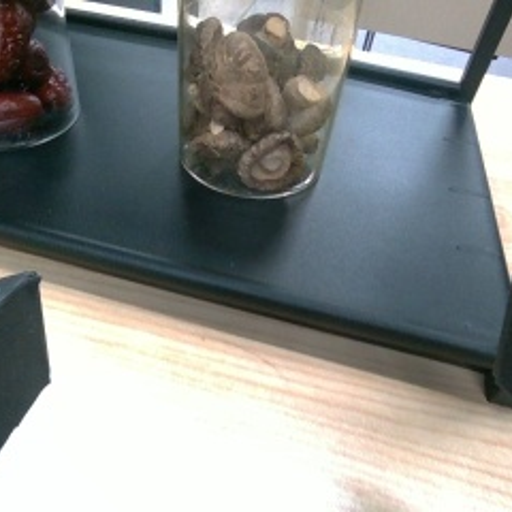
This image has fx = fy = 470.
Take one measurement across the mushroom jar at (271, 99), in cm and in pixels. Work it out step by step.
Physical span ≈ 6.0 cm
Endpoints: (180, 99), (335, 99)
Span in pixels = 335 - 180 = 155 px
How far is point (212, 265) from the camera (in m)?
0.160
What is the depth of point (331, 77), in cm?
16.9
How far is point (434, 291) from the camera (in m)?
0.160
